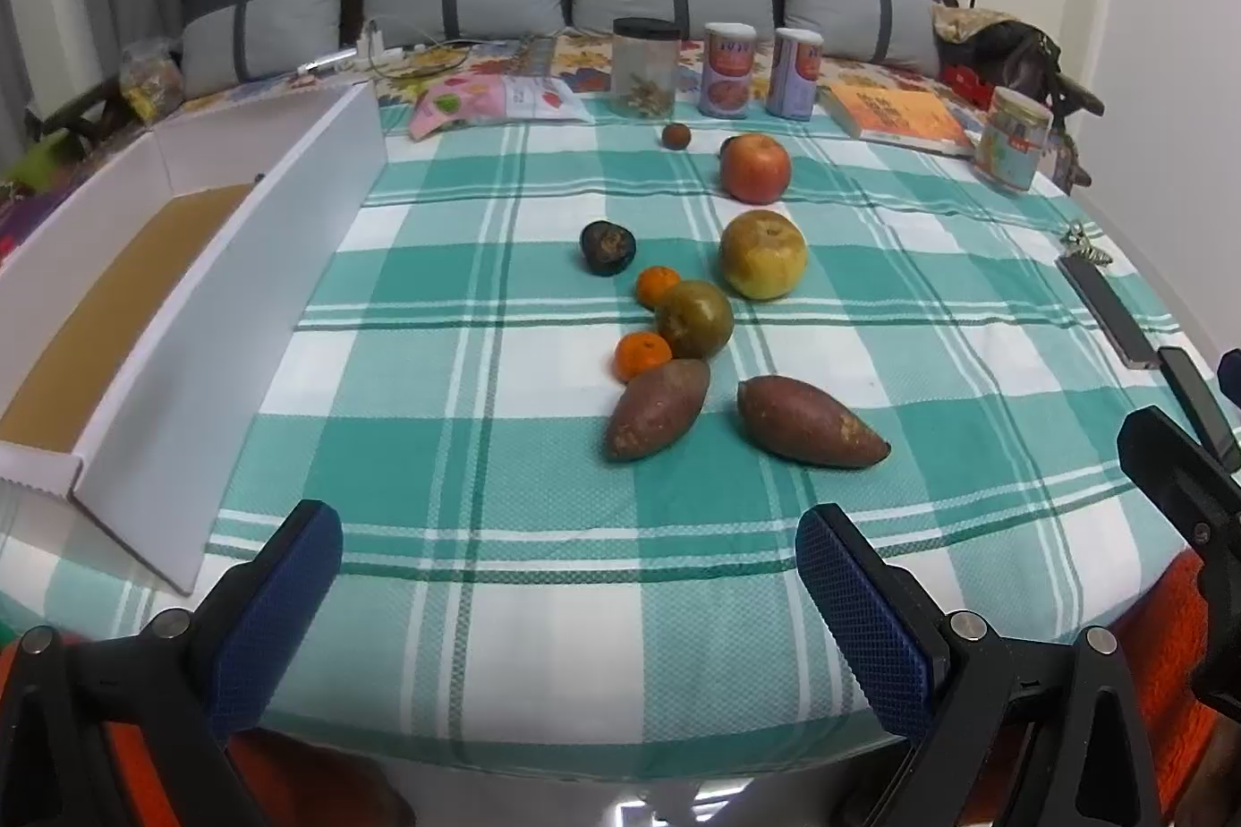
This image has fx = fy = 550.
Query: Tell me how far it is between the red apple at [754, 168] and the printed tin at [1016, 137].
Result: 0.408 m
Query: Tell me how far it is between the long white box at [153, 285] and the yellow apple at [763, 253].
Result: 0.526 m
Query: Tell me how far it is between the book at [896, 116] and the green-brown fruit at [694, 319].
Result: 0.579 m
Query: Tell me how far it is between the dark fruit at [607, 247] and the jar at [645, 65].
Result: 0.343 m
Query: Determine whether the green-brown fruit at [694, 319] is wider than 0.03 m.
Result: yep
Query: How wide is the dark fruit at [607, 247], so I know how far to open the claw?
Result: 0.040 m
